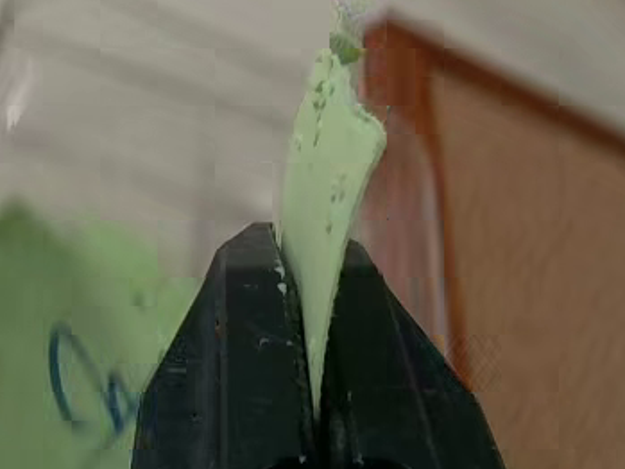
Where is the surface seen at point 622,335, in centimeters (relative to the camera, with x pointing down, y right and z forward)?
(3.6, 11.0, 27.4)

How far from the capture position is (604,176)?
0.32 m

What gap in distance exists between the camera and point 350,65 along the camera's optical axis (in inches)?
3.00

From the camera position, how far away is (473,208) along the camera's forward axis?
25.9 cm

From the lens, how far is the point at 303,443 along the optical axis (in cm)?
6.2

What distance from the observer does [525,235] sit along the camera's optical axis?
0.885 feet

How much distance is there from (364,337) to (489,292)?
18.3 cm

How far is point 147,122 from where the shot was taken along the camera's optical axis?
0.661 feet

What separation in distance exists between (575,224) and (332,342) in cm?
24.2

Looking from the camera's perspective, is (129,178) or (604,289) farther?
(604,289)

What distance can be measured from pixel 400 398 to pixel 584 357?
210 mm

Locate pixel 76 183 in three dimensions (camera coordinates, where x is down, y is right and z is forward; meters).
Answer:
(-0.013, -0.062, 0.179)

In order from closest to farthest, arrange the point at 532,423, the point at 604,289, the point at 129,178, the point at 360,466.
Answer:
the point at 360,466, the point at 129,178, the point at 532,423, the point at 604,289

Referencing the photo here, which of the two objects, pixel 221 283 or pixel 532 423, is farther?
pixel 532 423

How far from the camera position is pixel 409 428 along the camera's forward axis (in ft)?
0.21

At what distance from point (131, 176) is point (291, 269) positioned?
123 millimetres

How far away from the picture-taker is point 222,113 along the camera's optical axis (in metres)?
0.22

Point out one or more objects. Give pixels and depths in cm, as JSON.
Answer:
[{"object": "green note", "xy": [332, 147], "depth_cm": 7.3}]
